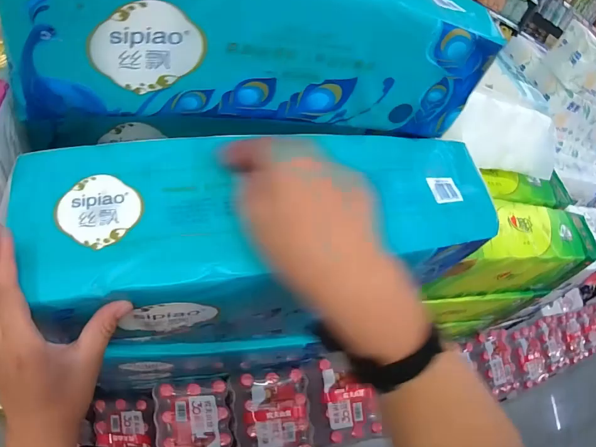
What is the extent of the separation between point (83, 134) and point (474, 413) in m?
0.48

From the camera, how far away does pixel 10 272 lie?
0.730 ft

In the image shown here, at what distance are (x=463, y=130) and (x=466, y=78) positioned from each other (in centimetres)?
20.7

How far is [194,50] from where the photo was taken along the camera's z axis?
30.2 centimetres

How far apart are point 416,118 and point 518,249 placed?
1.190 feet

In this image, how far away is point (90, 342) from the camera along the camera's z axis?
0.851 ft

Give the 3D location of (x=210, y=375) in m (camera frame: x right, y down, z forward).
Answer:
(-0.201, 0.354, 0.831)

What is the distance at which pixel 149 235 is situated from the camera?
28.9 cm

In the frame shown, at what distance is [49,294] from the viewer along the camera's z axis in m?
0.24

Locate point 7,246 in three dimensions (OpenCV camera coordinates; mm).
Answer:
(-214, 15, 226)

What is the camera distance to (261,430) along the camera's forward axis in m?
0.78

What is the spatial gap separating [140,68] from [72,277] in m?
0.19

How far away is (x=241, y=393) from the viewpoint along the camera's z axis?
0.85 meters

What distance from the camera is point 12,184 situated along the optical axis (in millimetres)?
268

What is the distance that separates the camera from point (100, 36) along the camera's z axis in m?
0.26

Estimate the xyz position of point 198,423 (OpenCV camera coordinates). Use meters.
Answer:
(-0.209, 0.436, 0.741)

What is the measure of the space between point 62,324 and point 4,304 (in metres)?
0.07
